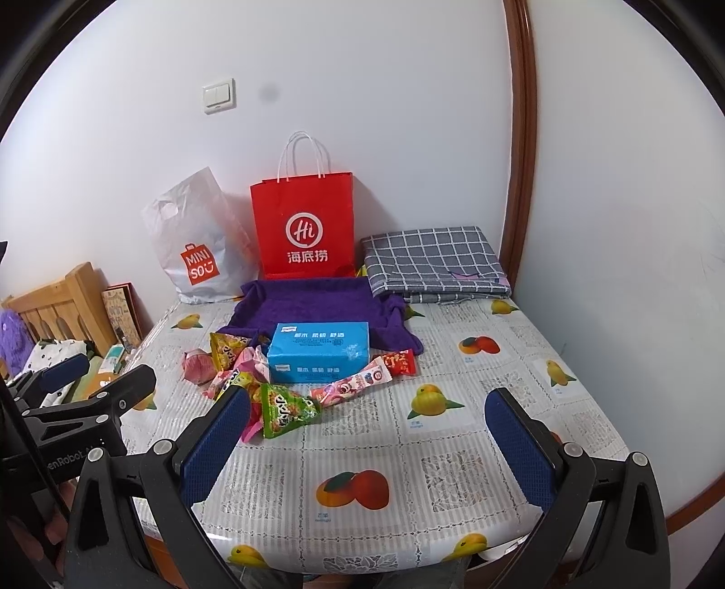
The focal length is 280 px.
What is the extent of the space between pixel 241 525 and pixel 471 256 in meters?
0.739

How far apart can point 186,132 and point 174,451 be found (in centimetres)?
80.2

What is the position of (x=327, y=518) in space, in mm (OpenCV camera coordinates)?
(-45, 231, 242)

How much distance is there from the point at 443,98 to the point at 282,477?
841mm

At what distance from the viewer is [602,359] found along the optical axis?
463 mm

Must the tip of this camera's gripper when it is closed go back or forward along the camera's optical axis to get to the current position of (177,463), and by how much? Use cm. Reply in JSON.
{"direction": "back", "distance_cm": 7.2}

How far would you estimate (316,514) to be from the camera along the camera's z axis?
0.245 meters

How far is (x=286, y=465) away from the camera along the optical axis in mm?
298

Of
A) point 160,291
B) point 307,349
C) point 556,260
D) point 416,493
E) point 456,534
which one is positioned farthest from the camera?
point 160,291

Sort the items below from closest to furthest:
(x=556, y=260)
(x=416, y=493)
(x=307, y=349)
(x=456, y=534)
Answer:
(x=456, y=534)
(x=416, y=493)
(x=307, y=349)
(x=556, y=260)

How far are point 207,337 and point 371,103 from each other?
26.01 inches

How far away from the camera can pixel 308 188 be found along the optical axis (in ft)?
1.820

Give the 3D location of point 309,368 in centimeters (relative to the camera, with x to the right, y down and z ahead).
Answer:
(-8.8, 9.0, 40.9)

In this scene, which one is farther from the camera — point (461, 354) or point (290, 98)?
point (290, 98)

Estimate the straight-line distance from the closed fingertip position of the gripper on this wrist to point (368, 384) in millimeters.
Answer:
272

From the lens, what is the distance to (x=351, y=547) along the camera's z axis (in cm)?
21.3

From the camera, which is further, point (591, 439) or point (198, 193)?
point (198, 193)

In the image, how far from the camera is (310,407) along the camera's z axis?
0.341 meters

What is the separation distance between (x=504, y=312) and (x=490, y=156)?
0.435m

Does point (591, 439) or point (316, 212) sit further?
point (316, 212)

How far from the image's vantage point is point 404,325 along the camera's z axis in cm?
55.1

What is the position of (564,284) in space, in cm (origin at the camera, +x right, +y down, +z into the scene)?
(49.9, -6.2, 58.4)

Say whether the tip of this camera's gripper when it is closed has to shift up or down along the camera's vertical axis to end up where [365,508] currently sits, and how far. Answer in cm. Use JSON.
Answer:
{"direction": "down", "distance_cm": 18.6}

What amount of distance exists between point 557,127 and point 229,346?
0.873 meters

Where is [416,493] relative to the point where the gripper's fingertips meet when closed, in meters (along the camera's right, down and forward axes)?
(0.055, 0.177, 0.141)

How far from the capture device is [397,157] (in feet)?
2.086

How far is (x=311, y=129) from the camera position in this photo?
574mm
